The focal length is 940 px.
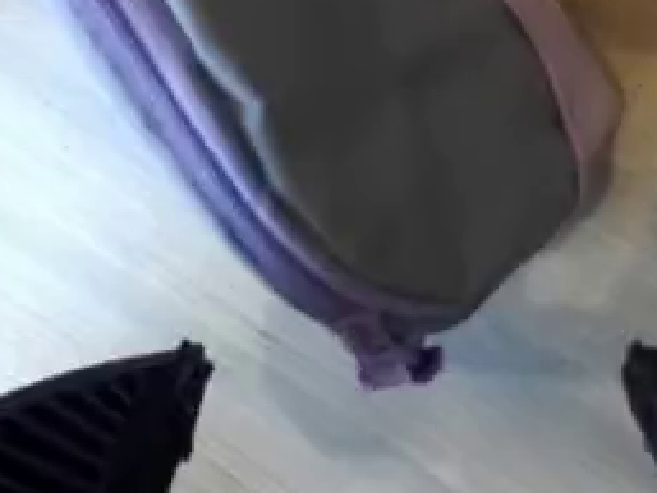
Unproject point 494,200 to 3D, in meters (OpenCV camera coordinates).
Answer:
(0.033, -0.009, 0.185)

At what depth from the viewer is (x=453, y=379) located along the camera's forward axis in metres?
0.256

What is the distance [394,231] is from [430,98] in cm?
3.0

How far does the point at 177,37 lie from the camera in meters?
0.149

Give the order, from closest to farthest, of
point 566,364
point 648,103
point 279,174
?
point 279,174
point 648,103
point 566,364

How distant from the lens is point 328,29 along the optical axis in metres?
0.165

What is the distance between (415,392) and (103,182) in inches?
4.32

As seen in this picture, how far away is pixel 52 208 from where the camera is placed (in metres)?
0.290

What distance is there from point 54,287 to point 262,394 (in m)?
0.073

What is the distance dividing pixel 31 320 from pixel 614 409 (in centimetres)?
18.0

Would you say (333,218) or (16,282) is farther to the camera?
(16,282)

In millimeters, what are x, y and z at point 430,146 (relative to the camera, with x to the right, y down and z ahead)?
(19, -19, 177)

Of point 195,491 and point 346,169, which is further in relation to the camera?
point 195,491

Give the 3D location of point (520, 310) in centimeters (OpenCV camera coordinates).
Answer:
(5.1, 1.7, 24.5)

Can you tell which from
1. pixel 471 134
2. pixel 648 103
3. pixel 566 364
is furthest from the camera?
pixel 566 364

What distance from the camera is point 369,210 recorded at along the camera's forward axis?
16.4cm

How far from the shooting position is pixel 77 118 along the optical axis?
0.280m

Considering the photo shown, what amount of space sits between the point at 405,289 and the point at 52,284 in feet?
0.534

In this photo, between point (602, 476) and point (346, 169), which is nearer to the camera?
point (346, 169)

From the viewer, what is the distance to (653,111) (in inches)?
8.77

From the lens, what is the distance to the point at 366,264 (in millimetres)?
161

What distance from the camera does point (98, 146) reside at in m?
0.280

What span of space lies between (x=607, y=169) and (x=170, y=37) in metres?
0.124
